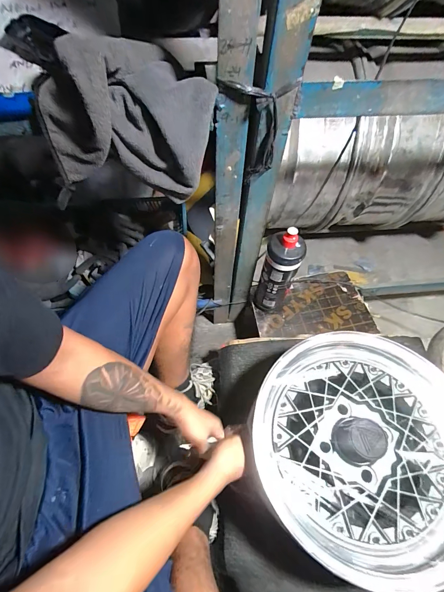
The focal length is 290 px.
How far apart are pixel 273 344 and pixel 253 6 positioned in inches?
23.95

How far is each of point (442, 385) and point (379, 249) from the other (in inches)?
29.04

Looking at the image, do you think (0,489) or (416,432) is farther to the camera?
(416,432)

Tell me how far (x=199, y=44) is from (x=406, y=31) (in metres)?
0.393

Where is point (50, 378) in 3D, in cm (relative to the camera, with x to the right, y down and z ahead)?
(-22.6, 11.0, 37.9)

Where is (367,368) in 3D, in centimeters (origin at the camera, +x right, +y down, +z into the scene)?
(29.5, 14.9, 59.6)

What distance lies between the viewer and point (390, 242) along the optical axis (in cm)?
118.6

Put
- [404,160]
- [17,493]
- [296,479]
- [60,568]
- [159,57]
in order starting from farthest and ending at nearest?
1. [404,160]
2. [296,479]
3. [159,57]
4. [17,493]
5. [60,568]

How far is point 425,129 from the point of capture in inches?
27.37

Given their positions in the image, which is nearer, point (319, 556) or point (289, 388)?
point (319, 556)

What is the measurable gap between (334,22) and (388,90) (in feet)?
0.943

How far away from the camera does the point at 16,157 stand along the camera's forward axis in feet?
3.617

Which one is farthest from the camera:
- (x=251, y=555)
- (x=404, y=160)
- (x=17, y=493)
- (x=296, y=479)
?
(x=404, y=160)

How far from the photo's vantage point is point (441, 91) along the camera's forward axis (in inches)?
15.62

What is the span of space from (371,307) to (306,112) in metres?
0.799

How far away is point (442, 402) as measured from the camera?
21.18 inches

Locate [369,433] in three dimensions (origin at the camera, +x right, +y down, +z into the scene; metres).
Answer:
(0.251, 0.235, 0.497)

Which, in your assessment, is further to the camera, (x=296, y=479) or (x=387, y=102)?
(x=296, y=479)

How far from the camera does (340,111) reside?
409 millimetres

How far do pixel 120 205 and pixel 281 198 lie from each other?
0.474 metres

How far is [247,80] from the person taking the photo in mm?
370

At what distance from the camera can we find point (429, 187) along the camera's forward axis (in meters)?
0.780

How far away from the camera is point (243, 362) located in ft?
2.396
